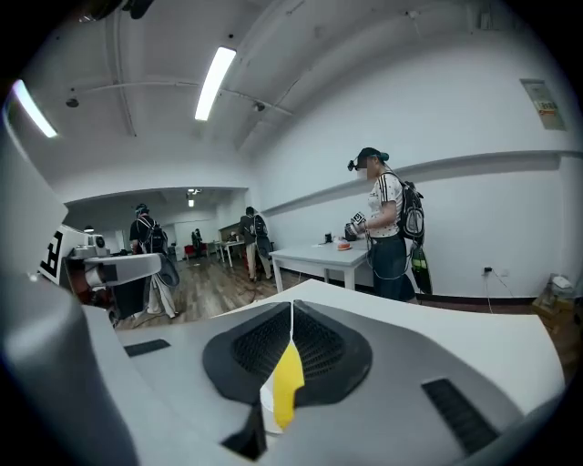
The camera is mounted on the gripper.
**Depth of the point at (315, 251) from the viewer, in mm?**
Approx. 1318 mm.

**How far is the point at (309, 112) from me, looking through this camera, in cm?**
Approx. 183.3 cm.

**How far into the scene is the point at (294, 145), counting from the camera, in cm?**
Approx. 222.8 cm.

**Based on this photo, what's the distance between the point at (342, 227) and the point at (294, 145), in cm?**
Approx. 166.8 cm.

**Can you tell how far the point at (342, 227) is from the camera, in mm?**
Approx. 1953 mm.

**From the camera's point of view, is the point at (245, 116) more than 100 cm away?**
Yes.

